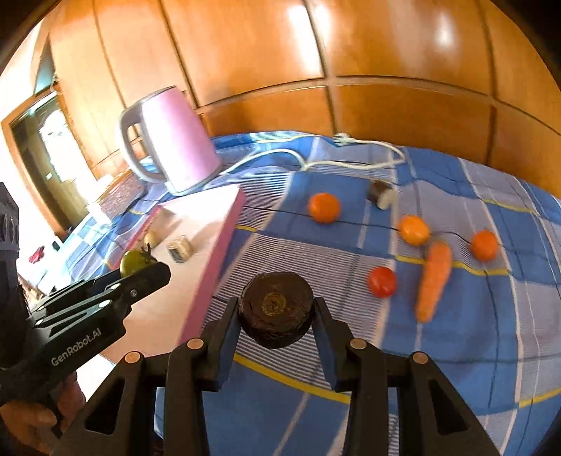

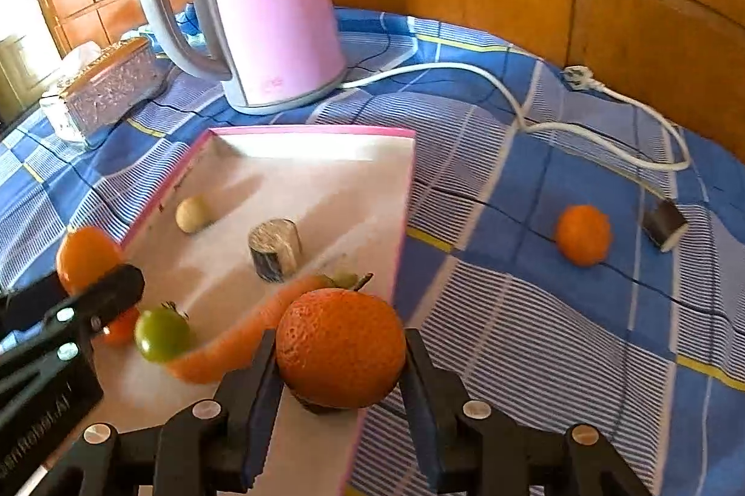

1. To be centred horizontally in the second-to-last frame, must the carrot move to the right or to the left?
left
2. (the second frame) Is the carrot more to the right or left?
left
